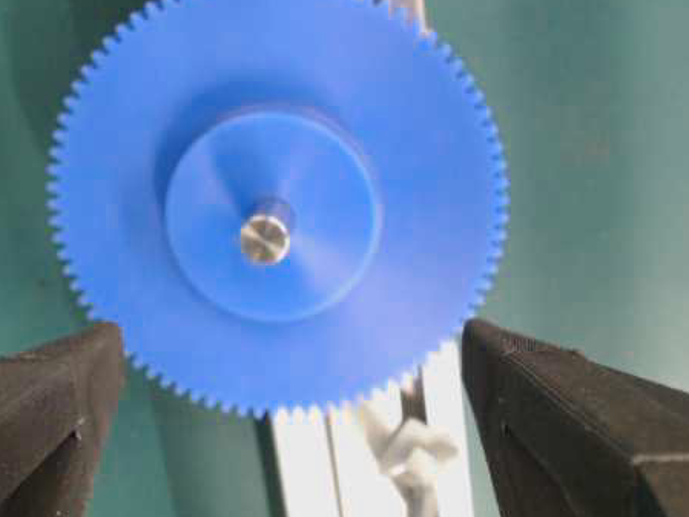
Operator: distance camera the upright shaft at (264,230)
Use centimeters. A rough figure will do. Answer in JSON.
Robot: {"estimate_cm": 23}
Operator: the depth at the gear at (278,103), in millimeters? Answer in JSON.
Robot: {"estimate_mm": 242}
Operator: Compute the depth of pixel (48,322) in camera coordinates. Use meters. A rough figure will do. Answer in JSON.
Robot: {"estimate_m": 0.31}
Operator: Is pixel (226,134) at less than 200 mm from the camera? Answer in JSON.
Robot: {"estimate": false}
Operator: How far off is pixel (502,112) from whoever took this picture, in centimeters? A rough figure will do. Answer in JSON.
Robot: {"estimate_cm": 29}
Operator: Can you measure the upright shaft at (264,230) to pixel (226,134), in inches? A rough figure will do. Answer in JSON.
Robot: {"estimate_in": 1}
